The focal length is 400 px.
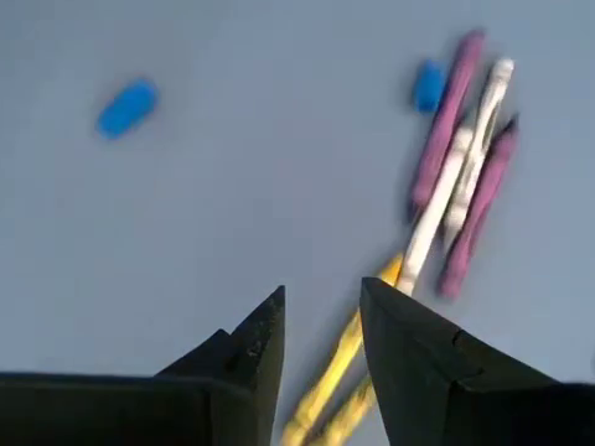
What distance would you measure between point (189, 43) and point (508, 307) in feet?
0.62

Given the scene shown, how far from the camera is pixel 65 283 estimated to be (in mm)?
143

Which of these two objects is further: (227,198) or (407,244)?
(407,244)

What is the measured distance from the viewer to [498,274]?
197mm

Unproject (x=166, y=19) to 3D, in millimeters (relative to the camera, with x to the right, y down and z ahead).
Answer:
(-50, -78, 151)

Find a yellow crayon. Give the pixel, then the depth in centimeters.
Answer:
(346, 361), 16.7 centimeters

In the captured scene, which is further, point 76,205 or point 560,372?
point 560,372

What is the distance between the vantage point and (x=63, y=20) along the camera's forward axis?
14.1 cm

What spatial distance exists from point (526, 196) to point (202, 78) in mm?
161

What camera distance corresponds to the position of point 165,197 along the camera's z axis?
152mm

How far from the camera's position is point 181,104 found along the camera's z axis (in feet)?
0.50

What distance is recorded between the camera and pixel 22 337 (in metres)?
0.14

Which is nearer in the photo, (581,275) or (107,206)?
(107,206)

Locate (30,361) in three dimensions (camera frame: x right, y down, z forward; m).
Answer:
(-0.098, 0.051, 0.140)

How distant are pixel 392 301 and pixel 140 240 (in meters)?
0.10

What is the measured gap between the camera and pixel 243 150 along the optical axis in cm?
16.0

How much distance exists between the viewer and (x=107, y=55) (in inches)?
5.70

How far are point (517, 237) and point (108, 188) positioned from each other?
0.19 metres
